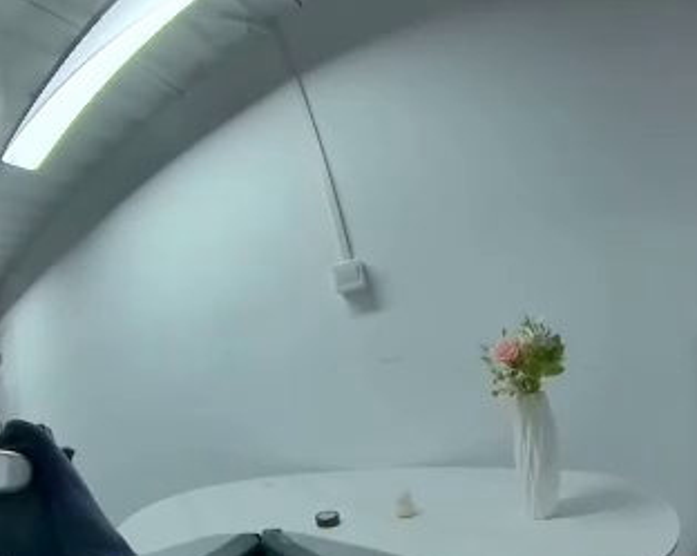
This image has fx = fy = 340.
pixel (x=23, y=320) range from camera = 1.95 metres
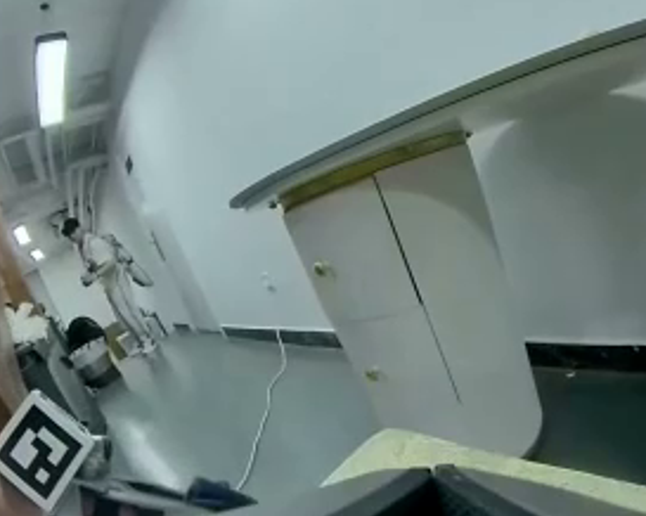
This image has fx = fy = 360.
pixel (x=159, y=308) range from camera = 4.65 metres
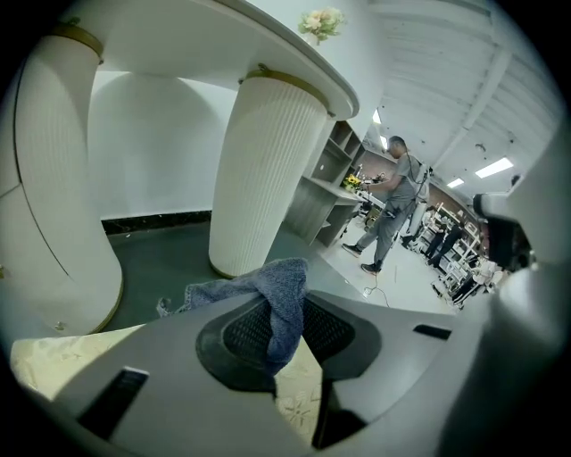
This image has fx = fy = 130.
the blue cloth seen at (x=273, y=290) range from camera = 0.09 metres
